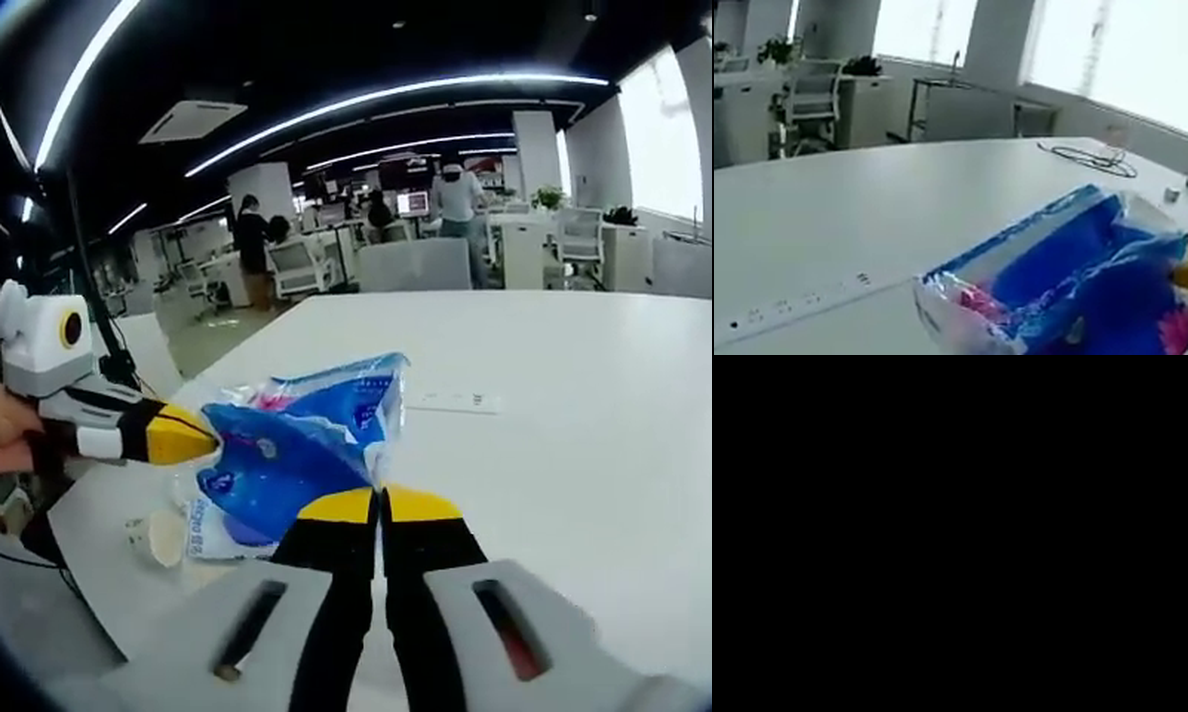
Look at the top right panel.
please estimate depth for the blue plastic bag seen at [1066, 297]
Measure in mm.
Estimated at 132 mm.
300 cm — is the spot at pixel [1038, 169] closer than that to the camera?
Yes
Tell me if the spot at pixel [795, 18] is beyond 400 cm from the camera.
Yes
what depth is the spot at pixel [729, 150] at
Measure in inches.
Roughly 100 in from the viewpoint.
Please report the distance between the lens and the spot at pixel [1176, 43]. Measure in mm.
Estimated at 1918 mm.
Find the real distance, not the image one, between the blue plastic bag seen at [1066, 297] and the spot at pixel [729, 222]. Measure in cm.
Around 65 cm, point to point.
